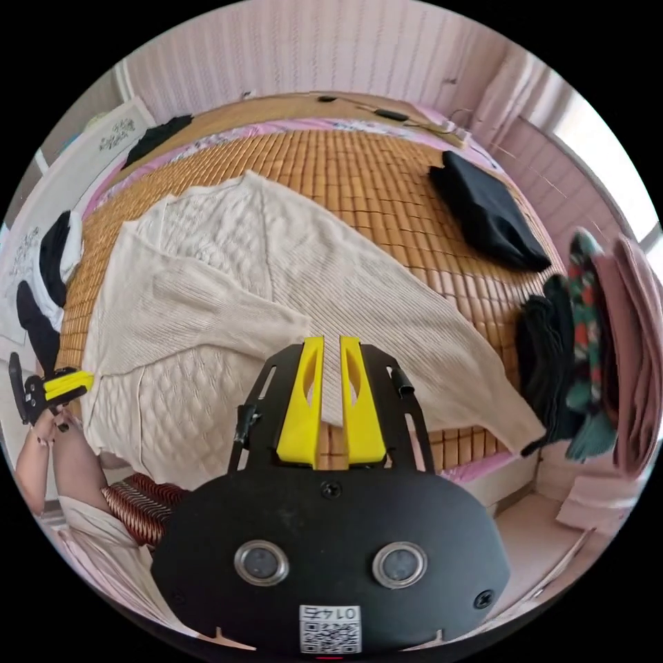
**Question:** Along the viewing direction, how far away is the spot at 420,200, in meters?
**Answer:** Approx. 0.303 meters

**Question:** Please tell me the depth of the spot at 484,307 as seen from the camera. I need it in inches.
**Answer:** Approx. 9.8 inches

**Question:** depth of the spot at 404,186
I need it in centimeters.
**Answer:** Approx. 31.2 centimeters

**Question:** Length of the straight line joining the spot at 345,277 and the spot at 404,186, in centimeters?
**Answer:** Approx. 28.0 centimeters

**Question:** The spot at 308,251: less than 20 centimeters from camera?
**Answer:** No

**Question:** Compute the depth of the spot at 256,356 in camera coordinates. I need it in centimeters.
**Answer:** Approx. 21.0 centimeters

